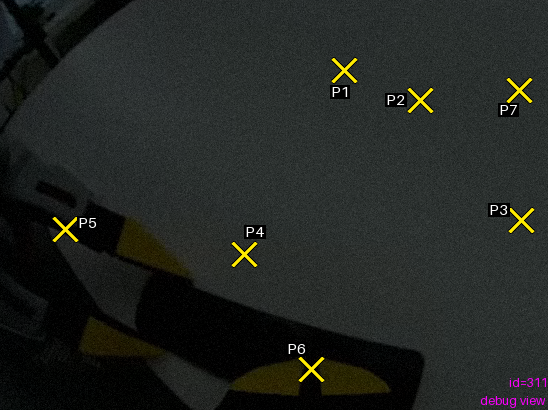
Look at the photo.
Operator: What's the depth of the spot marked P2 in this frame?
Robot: About 195 millimeters.
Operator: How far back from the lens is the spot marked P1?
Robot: About 231 millimeters.
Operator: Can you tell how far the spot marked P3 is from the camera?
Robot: About 134 millimeters.
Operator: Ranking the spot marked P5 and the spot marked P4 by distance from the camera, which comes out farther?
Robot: The spot marked P4.
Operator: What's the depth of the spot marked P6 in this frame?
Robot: About 100 millimeters.
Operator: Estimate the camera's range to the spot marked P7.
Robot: About 176 millimeters.
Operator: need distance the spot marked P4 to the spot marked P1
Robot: About 168 millimeters.
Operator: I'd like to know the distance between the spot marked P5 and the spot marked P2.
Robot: About 234 millimeters.
